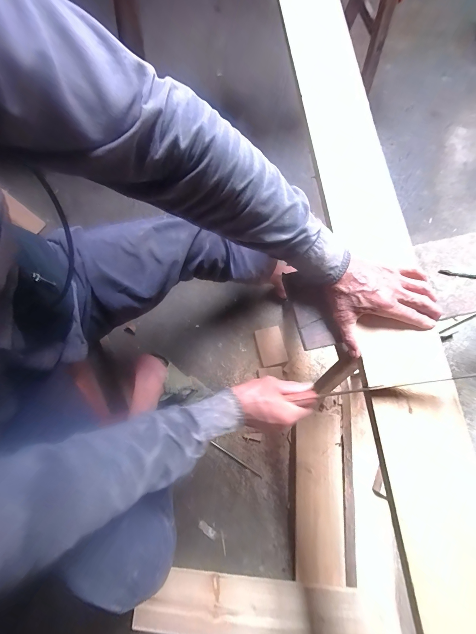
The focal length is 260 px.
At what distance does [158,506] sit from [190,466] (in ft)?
0.504

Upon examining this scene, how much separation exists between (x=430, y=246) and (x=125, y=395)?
2.700ft

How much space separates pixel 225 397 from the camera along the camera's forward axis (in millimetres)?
377

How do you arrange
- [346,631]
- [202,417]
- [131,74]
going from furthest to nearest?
[346,631] > [202,417] > [131,74]

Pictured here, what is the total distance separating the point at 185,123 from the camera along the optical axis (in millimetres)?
241

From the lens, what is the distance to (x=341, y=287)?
0.367 m

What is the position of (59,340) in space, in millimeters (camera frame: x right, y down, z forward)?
(-297, 39, 433)

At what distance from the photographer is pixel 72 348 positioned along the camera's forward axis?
0.447 m

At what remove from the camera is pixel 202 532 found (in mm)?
718

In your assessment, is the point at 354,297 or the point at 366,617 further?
the point at 366,617

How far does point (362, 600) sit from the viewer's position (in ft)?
2.100

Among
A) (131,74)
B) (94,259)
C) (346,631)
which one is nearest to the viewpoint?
(131,74)

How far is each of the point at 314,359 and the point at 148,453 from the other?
0.665 m

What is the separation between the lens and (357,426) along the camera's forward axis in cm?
77.6

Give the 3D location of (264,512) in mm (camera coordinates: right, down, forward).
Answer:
(77, 563, 746)

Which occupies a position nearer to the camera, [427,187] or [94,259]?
[94,259]

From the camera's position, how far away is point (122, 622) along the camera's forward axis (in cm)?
70.4

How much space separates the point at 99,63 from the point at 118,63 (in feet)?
0.047

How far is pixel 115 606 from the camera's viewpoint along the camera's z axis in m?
0.354

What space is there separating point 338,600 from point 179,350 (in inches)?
30.34

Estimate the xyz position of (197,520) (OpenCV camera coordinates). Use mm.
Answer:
(-112, 569, 726)

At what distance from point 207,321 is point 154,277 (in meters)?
0.418

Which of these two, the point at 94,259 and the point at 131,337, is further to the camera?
the point at 131,337
